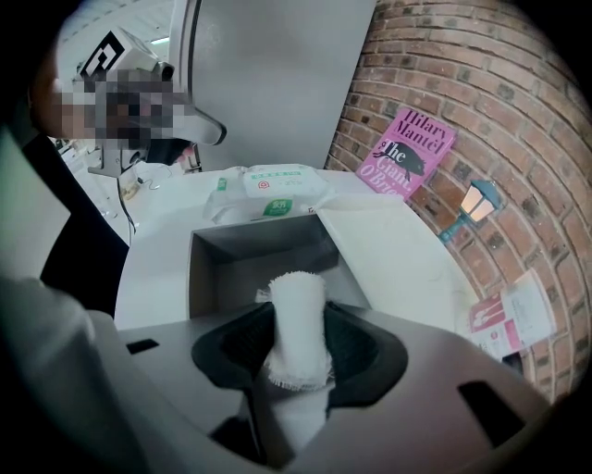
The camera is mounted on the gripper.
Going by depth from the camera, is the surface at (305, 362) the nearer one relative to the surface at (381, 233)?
yes
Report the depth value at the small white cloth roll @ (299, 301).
about 9.5 centimeters
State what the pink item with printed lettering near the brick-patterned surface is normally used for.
reading
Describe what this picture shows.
A gripper holds a rolled piece of white fabric over an open grey box, with a white packet, a pink Hilary Mantel book and a brick-patterned backdrop behind it.
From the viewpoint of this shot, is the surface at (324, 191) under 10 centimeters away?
no
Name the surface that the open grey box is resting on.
a white tabletop
